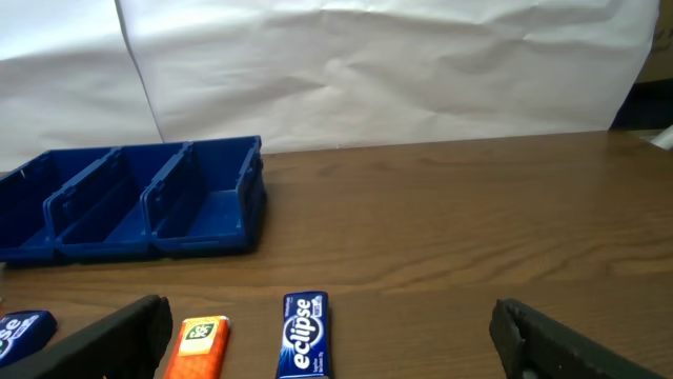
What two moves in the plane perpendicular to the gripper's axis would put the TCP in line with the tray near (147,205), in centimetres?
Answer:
The gripper should go 19.6 centimetres left and 10.4 centimetres down.
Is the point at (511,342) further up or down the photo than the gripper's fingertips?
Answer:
In the photo, the point at (511,342) appears further down.
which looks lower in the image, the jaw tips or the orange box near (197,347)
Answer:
In the image, the orange box near (197,347) appears lower than the jaw tips.
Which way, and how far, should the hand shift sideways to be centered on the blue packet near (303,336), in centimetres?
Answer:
2.6 centimetres left.
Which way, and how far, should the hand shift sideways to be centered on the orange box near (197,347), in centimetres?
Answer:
10.8 centimetres left.
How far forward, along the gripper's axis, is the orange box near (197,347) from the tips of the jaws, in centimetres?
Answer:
Looks like 10.1 centimetres.
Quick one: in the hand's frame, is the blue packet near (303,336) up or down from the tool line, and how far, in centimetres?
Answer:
Move the gripper 14.6 centimetres down.
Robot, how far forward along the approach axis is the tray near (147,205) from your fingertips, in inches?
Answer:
About 8.9 inches, forward only.
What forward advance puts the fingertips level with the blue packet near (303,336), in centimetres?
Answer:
Looks like 10.4 centimetres.
